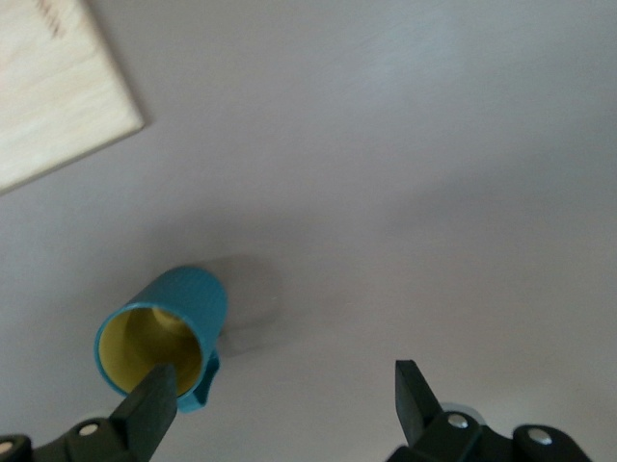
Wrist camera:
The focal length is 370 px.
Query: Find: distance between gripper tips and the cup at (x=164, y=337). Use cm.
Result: 22.0 centimetres
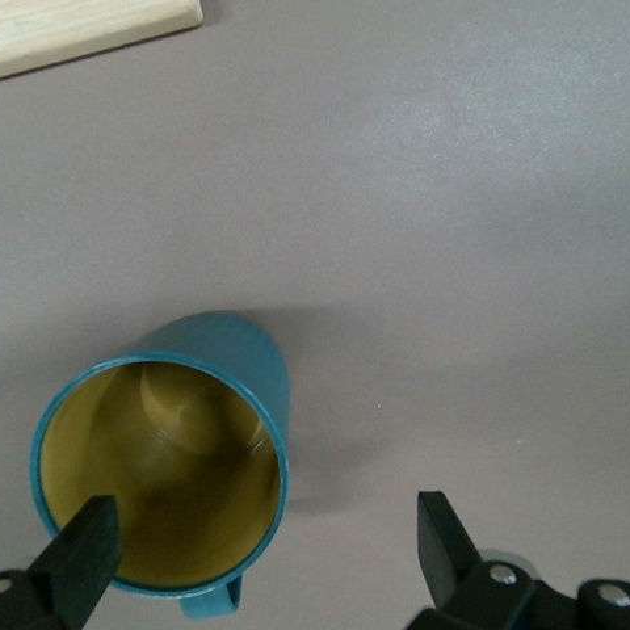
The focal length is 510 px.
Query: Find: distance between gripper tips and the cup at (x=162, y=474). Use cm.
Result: 8.1 centimetres
